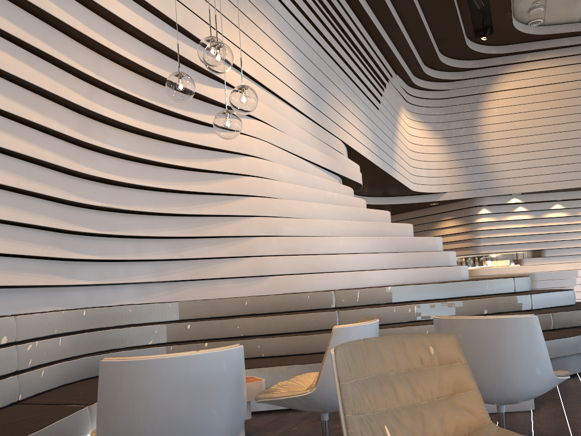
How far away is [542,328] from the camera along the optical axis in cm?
481

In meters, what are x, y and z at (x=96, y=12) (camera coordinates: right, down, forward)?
(-1.18, -1.24, 3.19)

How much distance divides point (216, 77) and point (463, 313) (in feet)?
10.4

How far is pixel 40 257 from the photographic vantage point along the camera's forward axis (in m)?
3.29

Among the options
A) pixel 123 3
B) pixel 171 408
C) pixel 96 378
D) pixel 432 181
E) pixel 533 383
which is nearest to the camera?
pixel 171 408

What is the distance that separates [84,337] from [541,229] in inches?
443

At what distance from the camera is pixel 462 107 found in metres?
11.9

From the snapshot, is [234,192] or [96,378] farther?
[234,192]

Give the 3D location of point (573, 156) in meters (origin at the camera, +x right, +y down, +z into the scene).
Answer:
(6.20, -1.32, 11.28)

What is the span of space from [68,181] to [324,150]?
356cm

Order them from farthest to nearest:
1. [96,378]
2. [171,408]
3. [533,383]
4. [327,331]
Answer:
[327,331], [96,378], [533,383], [171,408]

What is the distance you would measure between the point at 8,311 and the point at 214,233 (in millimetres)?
1755

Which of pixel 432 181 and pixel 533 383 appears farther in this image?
pixel 432 181

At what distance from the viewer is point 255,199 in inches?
180

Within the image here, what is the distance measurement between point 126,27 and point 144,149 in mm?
825

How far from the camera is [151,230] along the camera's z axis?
4036 millimetres

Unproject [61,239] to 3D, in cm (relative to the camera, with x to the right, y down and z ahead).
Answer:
(-155, 14, 339)

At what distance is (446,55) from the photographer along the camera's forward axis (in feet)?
37.7

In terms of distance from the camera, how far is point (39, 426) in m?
2.35

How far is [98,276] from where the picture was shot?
3.80 metres

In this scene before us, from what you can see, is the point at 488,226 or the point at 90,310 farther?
the point at 488,226

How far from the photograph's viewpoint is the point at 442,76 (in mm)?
11787

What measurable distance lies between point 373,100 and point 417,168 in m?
3.20
